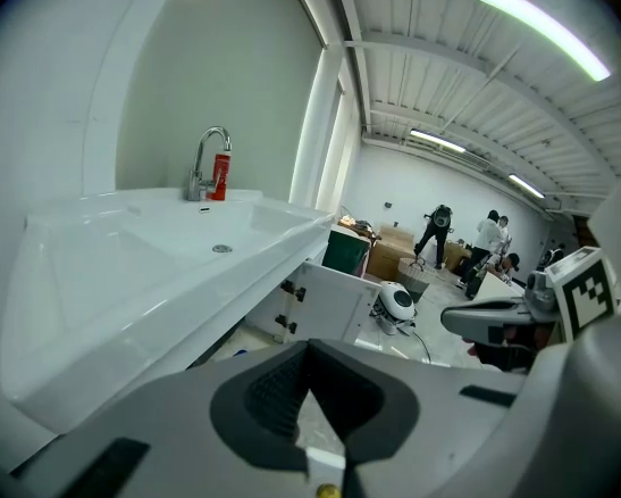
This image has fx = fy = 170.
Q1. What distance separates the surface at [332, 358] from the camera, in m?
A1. 0.081 meters

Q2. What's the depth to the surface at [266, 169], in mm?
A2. 1203 millimeters

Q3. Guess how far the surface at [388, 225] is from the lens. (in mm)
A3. 2537 millimeters

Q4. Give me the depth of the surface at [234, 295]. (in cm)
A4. 19.3 centimeters

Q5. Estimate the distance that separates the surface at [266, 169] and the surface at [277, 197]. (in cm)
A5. 33.1 centimeters

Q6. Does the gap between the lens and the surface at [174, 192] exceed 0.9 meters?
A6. No

